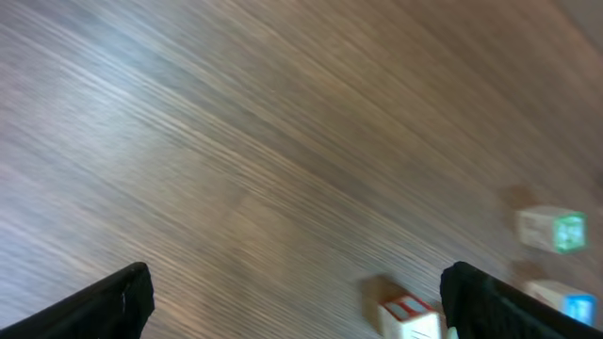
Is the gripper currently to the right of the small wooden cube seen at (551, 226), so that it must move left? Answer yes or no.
no

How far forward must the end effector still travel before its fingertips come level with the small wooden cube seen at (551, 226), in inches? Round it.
5 inches

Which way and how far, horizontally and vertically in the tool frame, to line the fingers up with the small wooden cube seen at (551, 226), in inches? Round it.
8 inches right, 3 inches down

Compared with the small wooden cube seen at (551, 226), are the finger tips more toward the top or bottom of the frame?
bottom

